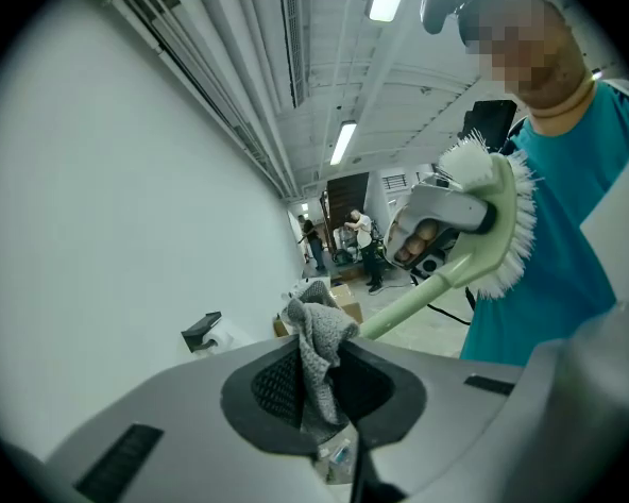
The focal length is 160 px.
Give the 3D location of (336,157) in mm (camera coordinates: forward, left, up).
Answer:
(2583, -377, 1637)

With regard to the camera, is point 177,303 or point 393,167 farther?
point 393,167

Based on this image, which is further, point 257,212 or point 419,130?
point 419,130

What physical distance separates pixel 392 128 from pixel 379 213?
2.189 m

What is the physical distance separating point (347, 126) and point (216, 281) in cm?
218.4

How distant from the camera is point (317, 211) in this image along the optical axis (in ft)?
15.050

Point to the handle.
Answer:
(423, 297)

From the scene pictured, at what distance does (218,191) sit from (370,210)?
4346 mm

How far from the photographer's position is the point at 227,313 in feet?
2.675

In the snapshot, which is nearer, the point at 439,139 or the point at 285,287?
the point at 285,287

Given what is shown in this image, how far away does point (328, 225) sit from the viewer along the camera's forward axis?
4.543 metres

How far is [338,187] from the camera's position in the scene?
4274 mm

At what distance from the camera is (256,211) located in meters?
1.916

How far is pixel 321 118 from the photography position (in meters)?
1.906

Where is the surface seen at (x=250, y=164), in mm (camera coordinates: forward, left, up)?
(2085, 923, 1265)

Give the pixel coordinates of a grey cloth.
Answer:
(317,347)

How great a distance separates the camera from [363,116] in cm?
174.6

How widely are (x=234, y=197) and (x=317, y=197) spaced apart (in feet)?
11.163

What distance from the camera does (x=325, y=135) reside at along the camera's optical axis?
7.090 feet
